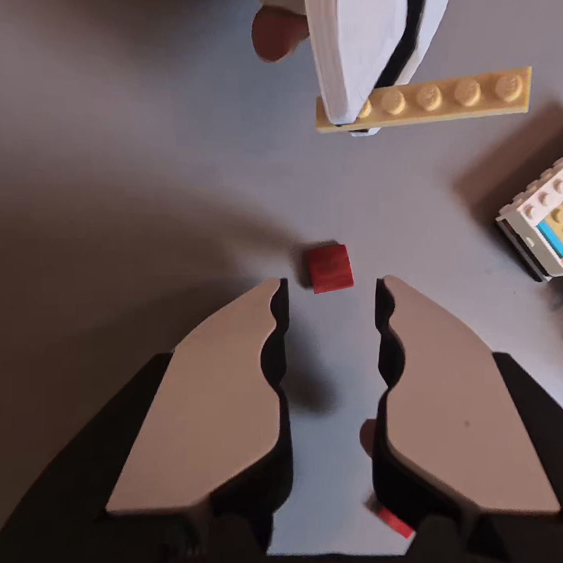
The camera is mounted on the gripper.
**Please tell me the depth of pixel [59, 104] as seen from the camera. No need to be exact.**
17 centimetres.

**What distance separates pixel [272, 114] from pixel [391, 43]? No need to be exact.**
8 centimetres.

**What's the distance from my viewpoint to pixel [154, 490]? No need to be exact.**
7 centimetres.

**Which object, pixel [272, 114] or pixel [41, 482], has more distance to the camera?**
Pixel [272, 114].

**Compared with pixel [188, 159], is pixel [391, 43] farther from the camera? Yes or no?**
No.

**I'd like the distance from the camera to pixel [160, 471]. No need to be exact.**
7 centimetres.

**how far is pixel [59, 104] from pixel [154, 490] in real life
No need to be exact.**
15 centimetres.

